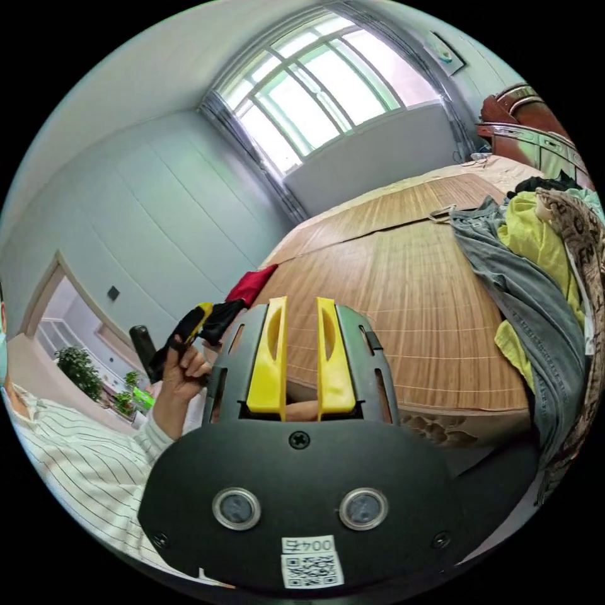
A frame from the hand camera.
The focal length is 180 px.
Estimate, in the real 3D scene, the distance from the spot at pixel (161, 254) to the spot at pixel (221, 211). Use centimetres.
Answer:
92.8 centimetres.
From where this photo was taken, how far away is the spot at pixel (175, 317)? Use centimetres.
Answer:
148.0 centimetres.
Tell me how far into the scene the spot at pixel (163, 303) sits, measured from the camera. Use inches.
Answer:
54.9 inches.
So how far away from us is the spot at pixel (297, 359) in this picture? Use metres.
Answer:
0.514 metres.
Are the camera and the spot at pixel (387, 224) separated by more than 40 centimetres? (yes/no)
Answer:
Yes.
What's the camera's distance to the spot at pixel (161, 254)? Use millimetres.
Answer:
1369 millimetres.
